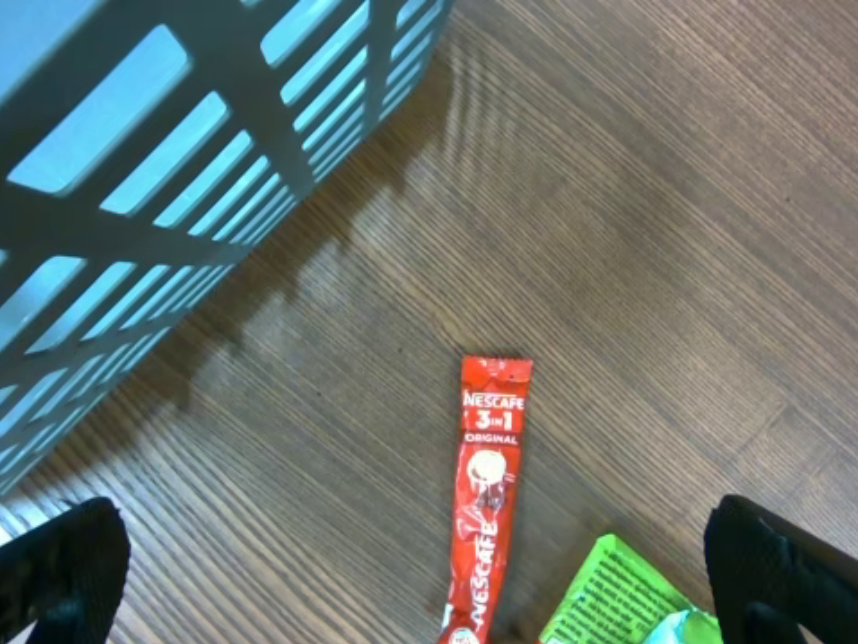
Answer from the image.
In this image, the red sachet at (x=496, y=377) sits on the gripper's right.
The approach depth from the fingertips to the red sachet is about 17.4 cm.
